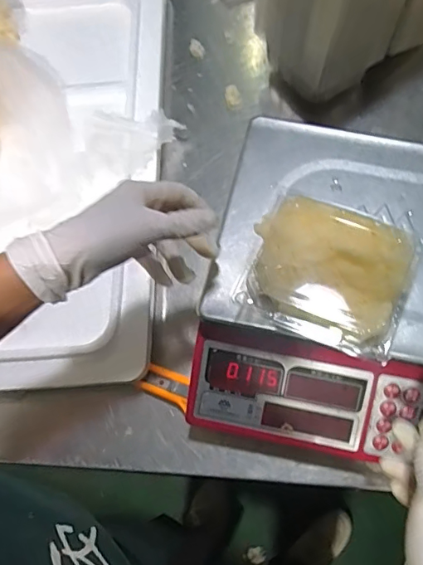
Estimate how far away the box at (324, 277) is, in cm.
40.0
